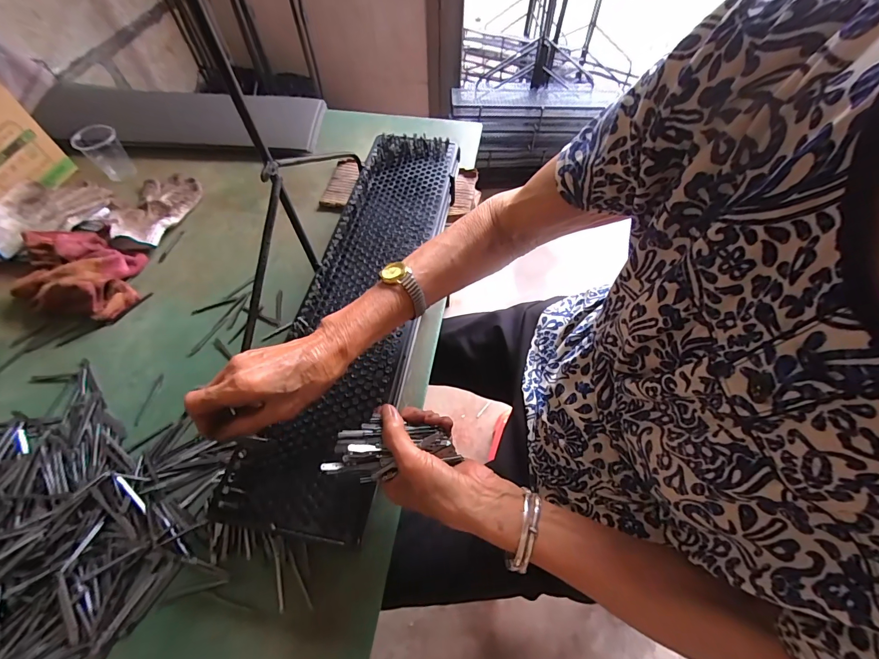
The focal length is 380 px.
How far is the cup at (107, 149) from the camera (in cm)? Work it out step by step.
Endpoints: (80, 129), (135, 175)
Real size ≈ 13.0 cm
Apparent size = √((135 − 80)² + (175 − 129)²) = 72 px
Distance = focal length × real size / apparent size = 380 × 13.0 / 72 = 68.6 cm
